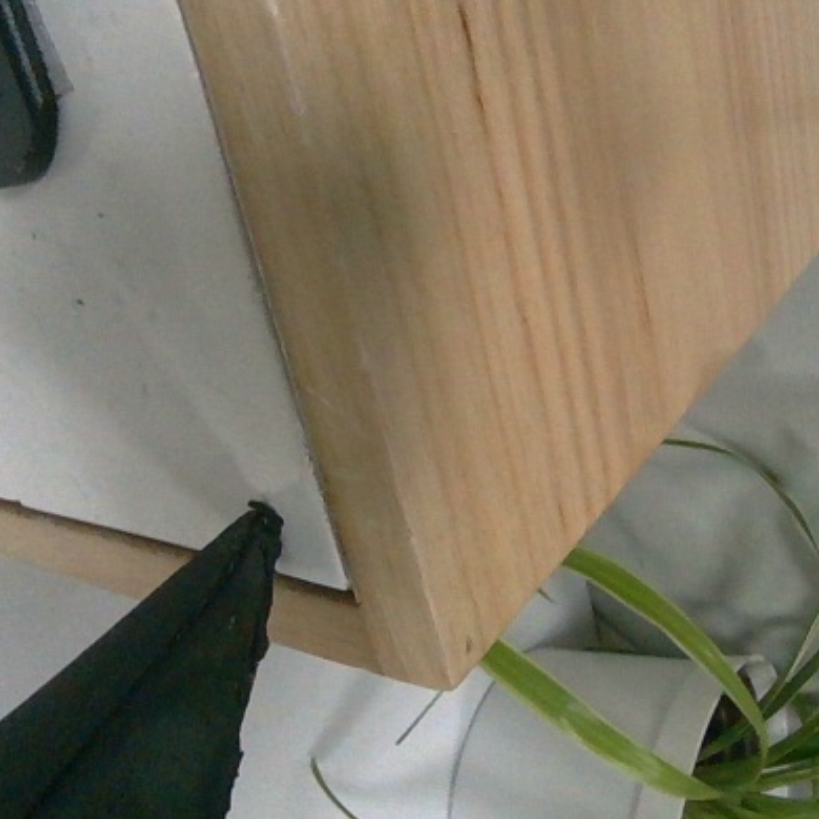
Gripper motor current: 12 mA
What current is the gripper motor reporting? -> The gripper motor is reporting 12 mA.
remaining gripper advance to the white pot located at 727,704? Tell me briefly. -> 7.2 inches forward.
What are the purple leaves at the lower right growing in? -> The leaves are green; they're in a white pot.
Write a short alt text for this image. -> A dark pointed gripper tip reaches toward the corner of a wooden-sided box, with a potted plant nearby.
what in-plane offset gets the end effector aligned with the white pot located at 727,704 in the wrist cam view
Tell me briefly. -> Translate 3.7 inches to the right and 11.3 inches down.
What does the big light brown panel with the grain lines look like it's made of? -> Wood
